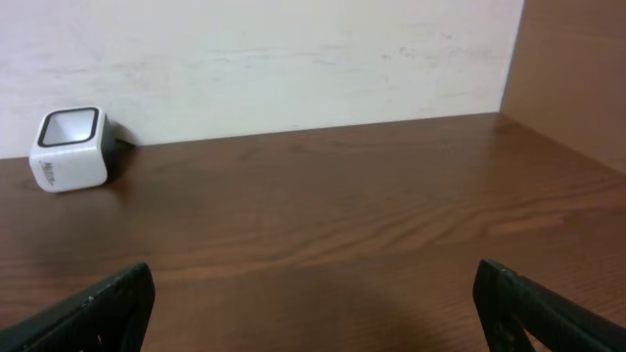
| estimated 3D distance, the spot at pixel (449, 276) to the spot at pixel (575, 110) | 417 mm |
| the spot at pixel (575, 110)/the spot at pixel (335, 199) farther from lens | the spot at pixel (575, 110) |
| the spot at pixel (248, 71) depth from viewpoint | 541 mm |
